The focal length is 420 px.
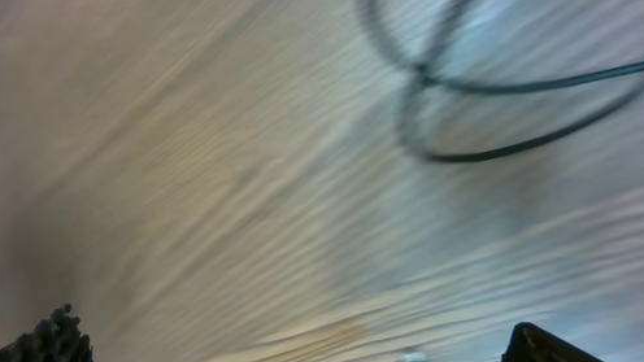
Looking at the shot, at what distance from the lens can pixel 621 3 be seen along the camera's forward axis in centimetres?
22.3

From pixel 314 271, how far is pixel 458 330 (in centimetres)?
10.4

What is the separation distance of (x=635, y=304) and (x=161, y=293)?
339 millimetres

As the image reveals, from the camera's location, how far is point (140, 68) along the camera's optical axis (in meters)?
0.327

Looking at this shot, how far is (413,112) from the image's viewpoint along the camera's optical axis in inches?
10.46

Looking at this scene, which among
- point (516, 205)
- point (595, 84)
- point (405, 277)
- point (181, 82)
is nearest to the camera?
point (595, 84)

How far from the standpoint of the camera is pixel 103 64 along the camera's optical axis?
33.8 cm

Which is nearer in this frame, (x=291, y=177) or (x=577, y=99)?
(x=577, y=99)

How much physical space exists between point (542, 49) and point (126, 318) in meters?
0.389

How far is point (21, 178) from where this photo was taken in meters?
0.395

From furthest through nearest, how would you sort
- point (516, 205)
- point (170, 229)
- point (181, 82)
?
point (170, 229) → point (181, 82) → point (516, 205)

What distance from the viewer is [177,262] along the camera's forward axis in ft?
1.142

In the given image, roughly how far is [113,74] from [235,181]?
137 millimetres

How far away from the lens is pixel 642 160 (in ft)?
0.759

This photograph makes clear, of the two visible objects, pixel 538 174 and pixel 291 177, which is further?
pixel 291 177

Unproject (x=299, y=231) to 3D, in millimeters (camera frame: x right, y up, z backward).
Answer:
(-17, -37, -306)

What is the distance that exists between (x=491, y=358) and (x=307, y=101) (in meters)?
0.208

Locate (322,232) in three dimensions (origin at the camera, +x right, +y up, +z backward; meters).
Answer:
(0.000, -0.037, -0.299)

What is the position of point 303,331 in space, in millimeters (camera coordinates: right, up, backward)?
(-15, -115, -318)

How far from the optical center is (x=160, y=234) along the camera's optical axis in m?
0.349

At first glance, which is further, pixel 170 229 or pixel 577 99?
pixel 170 229

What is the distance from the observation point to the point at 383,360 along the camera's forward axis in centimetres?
30.1

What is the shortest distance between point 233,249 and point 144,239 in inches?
3.44
